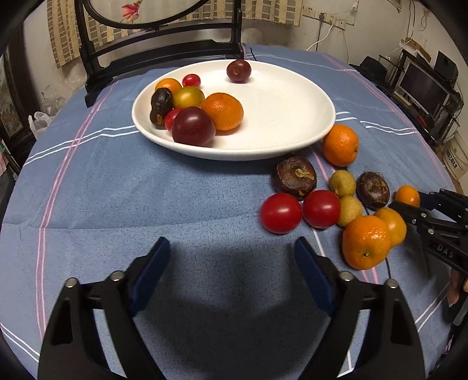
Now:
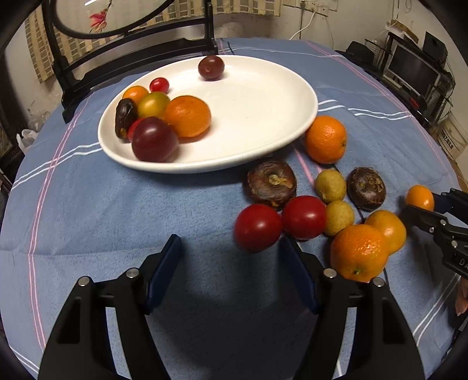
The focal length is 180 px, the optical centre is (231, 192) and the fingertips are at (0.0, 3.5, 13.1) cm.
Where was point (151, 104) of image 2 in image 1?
[188, 97]
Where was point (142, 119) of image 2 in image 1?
[180, 108]
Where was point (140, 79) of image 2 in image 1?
[169, 73]
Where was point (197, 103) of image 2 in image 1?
[233, 101]
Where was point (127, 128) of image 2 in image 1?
[163, 115]
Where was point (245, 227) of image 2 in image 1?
[272, 211]
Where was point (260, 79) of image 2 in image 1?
[283, 87]
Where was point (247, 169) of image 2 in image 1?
[275, 163]
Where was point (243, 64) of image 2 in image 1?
[269, 71]
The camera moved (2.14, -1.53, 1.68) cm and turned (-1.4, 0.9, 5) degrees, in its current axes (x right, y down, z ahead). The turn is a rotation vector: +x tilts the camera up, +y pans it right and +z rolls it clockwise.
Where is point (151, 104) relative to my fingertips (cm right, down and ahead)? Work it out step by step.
Same point in image 1: (188, 97)
Lens distortion: too large to triangulate
Depth ~ 15.3 cm
Right of the camera ~ -8.0 cm
Down from the camera ~ -8.8 cm
From the fingertips = (right, down, depth) - fingertips = (-8.0, -8.8, 15.3) - (0.0, 3.5, 13.1) = (-8.0, -12.3, 2.2) cm
Between the fingers? no
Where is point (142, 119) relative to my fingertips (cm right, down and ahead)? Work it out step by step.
Same point in image 1: (180, 108)
Lens distortion: too large to triangulate
Depth ~ 14.4 cm
Right of the camera ~ -8.4 cm
Down from the camera ~ -6.9 cm
From the fingertips = (right, down, depth) - fingertips = (-8.4, -6.9, 14.4) - (0.0, 3.5, 13.1) = (-8.4, -10.4, 1.3) cm
Between the fingers? no
